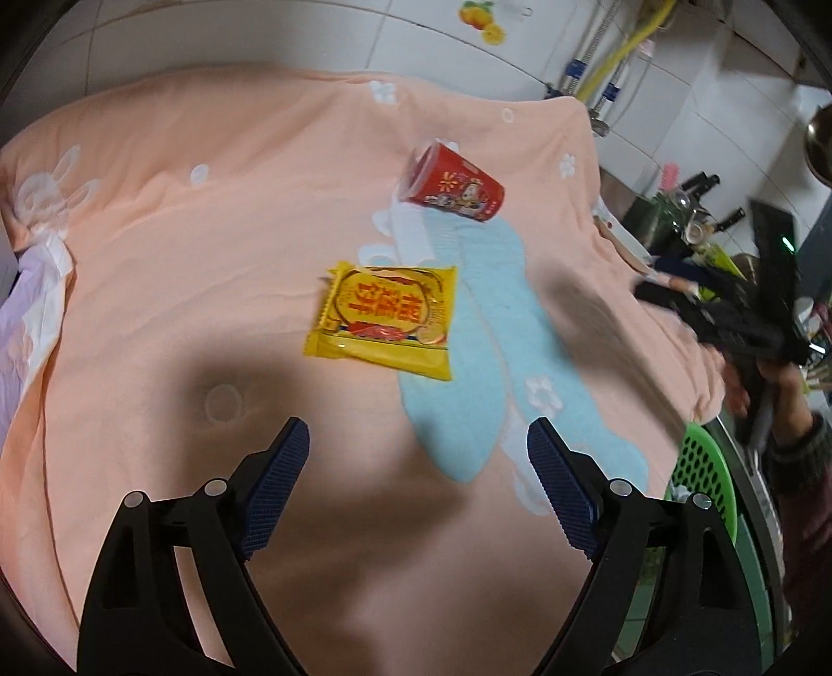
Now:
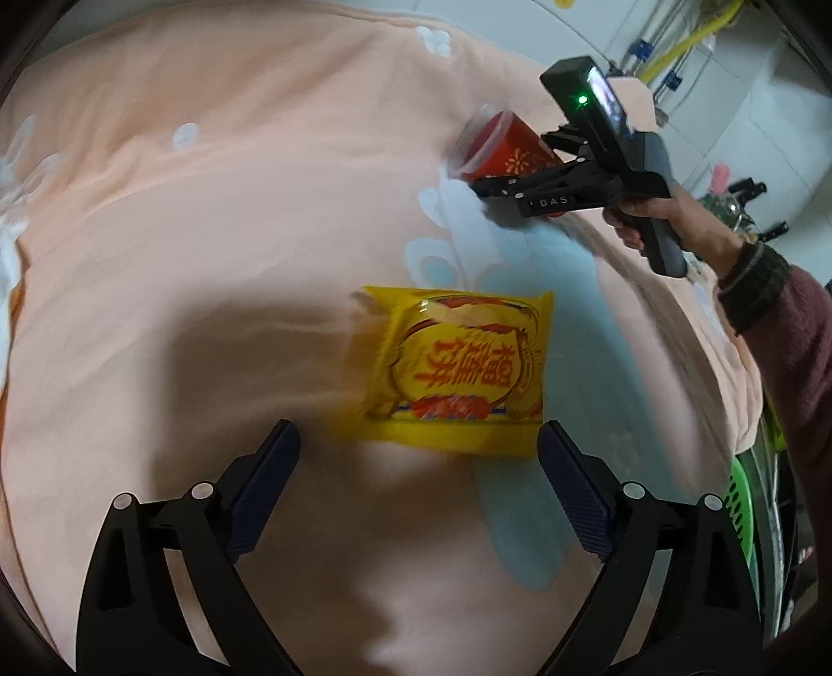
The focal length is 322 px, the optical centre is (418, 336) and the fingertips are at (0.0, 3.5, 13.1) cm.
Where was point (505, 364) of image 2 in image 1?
[415, 308]
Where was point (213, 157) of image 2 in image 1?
[219, 191]
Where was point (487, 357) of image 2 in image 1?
[399, 300]
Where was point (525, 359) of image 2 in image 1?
[431, 306]
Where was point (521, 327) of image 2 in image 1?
[423, 283]
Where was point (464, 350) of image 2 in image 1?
[380, 292]
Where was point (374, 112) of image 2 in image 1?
[337, 155]
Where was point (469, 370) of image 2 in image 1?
[386, 307]
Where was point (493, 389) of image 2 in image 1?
[406, 323]
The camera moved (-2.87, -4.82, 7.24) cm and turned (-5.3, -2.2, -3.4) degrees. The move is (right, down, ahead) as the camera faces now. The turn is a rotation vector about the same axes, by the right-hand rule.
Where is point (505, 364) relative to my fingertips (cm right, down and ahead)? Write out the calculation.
Same point in image 1: (415, 308)
Lens distortion: small
With the camera's turn undone = (415, 308) rotated by (5.3, 2.2, 3.4) degrees = (430, 278)
Parallax in y = 278 - 364 = -86 px
Pixels from centre = 278 - 336 = -58 px
Depth = (focal length * move down - pixels from centre * move ahead) / parallax = (322 * (-4.82) - (-58) * 7.24) / (-86) = (-1552.04 - (-419.92)) / (-86) = -1132.12 / (-86) = 13.2 cm
Right of the camera = (x - centre x) * depth / focal length = (505 - 418) * 13.2 / 322 = 3.6 cm
Down from the camera = (y - centre y) * depth / focal length = (364 - 336) * 13.2 / 322 = 1.1 cm
From the fingertips = (right, down, depth) - fingertips = (3.6, 1.1, 13.2) - (0.0, 3.5, 13.1) = (3.6, -2.4, 0.1) cm
Would the fingertips close on that exact spot? no
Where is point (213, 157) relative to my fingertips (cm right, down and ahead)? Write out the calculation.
Same point in image 1: (219, 191)
Lens distortion: too large to triangulate
Depth by eye ~ 17.5 cm
Right of the camera ~ -15.2 cm
Down from the camera ~ -13.2 cm
From the fingertips = (right, down, depth) - fingertips = (-15.2, -13.2, 17.5) - (0.0, 3.5, 13.1) = (-15.2, -16.7, 4.4) cm
Would the fingertips close on that exact spot? no
